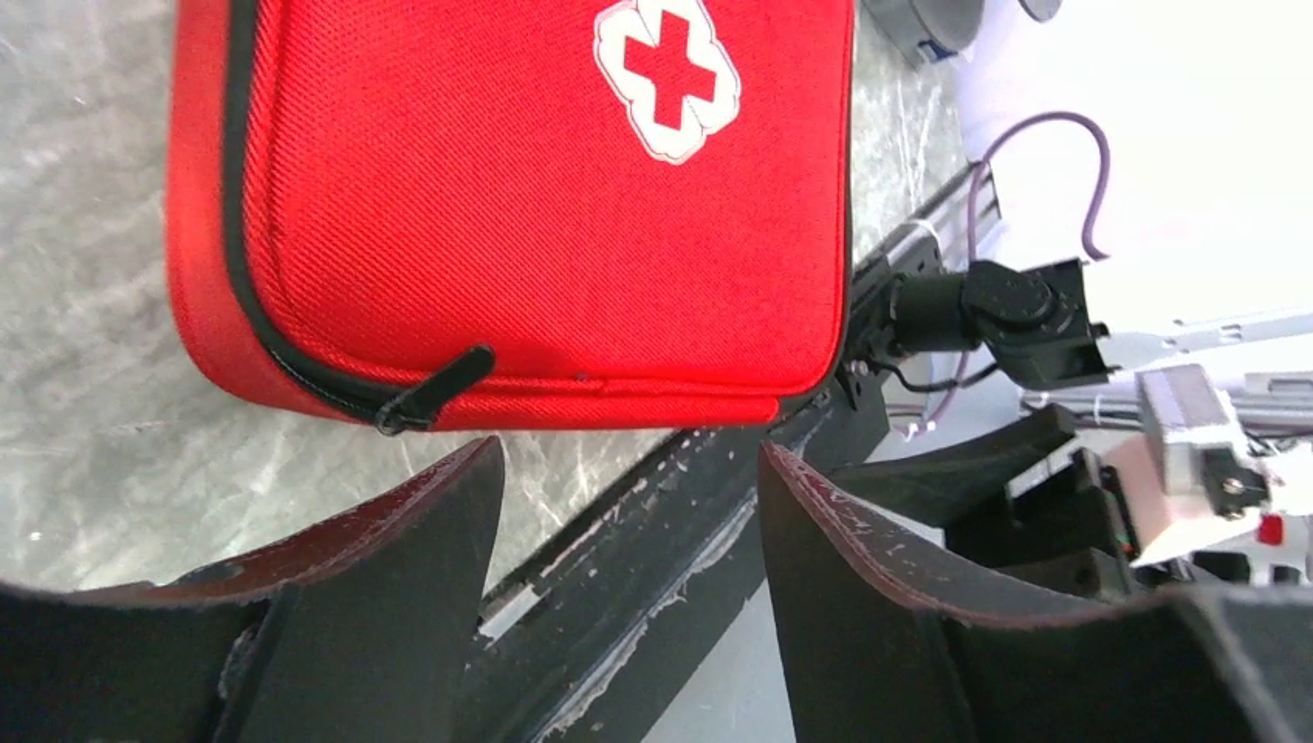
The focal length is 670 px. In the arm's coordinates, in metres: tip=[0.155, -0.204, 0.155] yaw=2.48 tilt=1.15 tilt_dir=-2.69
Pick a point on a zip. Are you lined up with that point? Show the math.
Zip: at (398, 409)
Where the gripper would land if it went straight down: (365, 438)
Error right in the image ≈ -0.029 m (measured parallel to the ground, though from here the point appears right of the landing spot)
Error up in the image ≈ 0.010 m
Image right, in the arm's axes = (cos(yaw), sin(yaw)) = (cos(2.48), sin(2.48)) = (-0.789, 0.614)
Image up, in the arm's axes = (-sin(yaw), cos(yaw)) = (-0.614, -0.789)
Move = error right × image right + error up × image up = -0.029 × (-0.789, 0.614) + 0.010 × (-0.614, -0.789) = (0.017, -0.026) m
New position = tip + move = (0.155, -0.204) + (0.017, -0.026) = (0.172, -0.230) m
Length of the move = √(0.017² + (-0.026)²) = 0.031 m
Lined up (within 0.02 m)? 0.031 ≥ 0.02, so no
